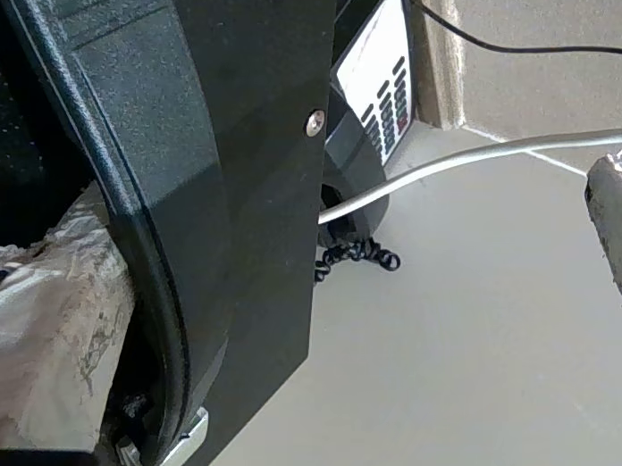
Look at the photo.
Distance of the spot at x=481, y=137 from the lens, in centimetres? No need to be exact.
56

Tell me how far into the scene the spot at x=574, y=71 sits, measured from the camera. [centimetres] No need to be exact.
41

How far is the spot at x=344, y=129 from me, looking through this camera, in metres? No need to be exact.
0.38

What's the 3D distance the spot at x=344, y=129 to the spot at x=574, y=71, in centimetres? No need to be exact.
18

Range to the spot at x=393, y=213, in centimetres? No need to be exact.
54

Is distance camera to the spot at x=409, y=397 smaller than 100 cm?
Yes.

